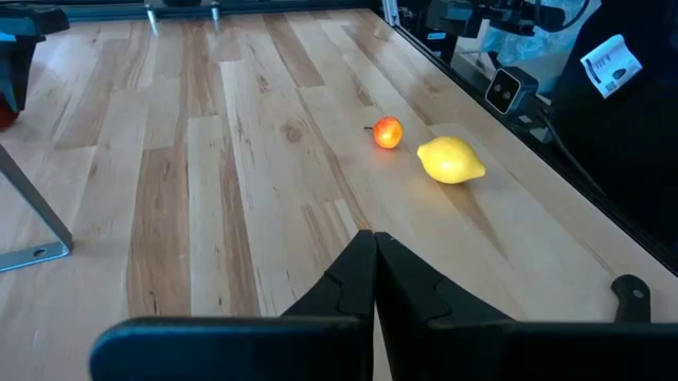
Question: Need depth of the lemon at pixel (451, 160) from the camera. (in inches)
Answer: 12.3 in

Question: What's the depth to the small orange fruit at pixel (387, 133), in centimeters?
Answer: 35.7 cm

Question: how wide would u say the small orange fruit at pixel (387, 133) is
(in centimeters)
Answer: 3.1 cm

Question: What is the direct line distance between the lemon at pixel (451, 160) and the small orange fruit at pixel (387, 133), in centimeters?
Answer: 7.6 cm

